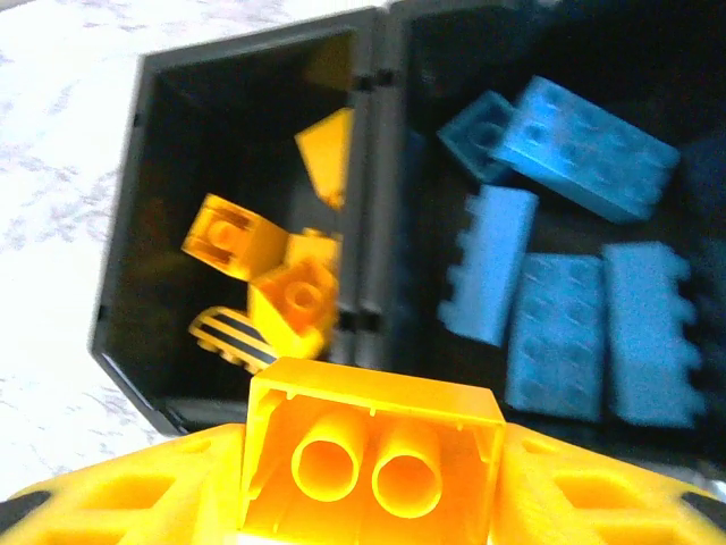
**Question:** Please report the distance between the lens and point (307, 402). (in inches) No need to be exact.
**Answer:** 4

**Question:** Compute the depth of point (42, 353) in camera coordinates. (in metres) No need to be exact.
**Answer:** 0.31

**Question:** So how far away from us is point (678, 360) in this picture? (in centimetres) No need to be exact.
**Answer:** 15

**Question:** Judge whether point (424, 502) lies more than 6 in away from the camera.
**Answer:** No.

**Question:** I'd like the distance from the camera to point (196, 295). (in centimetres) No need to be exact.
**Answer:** 23

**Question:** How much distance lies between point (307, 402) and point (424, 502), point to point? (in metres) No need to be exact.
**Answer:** 0.03

